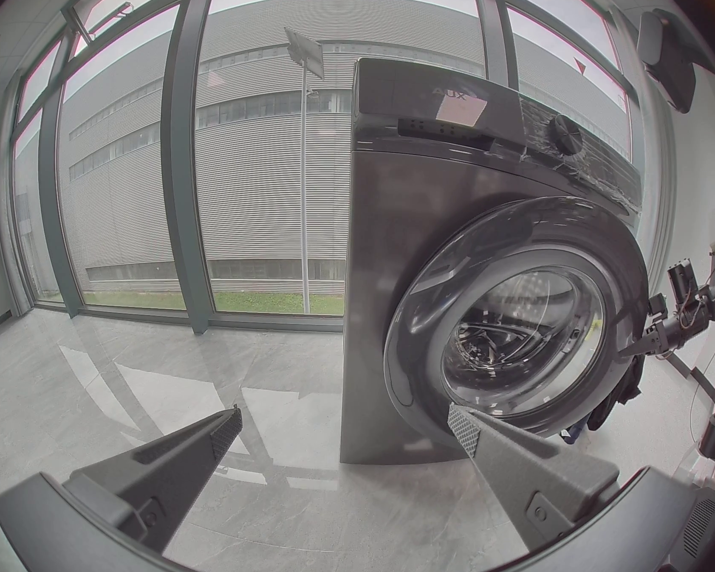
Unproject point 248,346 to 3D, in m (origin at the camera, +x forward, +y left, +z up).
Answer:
(0.975, 0.528, -0.292)

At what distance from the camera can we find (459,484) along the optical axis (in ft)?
1.476

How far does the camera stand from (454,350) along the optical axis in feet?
1.130

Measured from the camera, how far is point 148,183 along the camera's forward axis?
816 millimetres

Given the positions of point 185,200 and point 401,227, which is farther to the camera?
point 185,200

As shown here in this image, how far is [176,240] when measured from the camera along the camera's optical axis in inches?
32.69

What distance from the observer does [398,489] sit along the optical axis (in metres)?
0.447

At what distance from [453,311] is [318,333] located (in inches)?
36.67

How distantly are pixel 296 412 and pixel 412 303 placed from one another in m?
0.632

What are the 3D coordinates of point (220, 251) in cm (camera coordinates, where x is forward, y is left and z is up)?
(101.7, 70.4, 19.0)

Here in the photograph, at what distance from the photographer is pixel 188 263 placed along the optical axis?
905 mm

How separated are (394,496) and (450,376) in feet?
1.314

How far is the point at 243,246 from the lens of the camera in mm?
1018

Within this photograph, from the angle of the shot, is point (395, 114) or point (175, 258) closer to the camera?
point (395, 114)

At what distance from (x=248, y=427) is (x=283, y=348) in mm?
439

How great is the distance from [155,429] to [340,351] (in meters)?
0.821

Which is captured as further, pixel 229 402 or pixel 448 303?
pixel 229 402

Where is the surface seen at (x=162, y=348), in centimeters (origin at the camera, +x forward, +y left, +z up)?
(85.6, 99.8, -31.1)

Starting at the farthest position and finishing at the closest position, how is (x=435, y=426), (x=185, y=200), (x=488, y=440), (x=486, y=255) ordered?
(x=185, y=200), (x=435, y=426), (x=486, y=255), (x=488, y=440)

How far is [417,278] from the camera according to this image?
0.260m

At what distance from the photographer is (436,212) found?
26.1 centimetres

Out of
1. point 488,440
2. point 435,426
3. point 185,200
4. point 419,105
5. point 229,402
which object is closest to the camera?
point 488,440

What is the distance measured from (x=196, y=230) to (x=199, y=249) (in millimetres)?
104
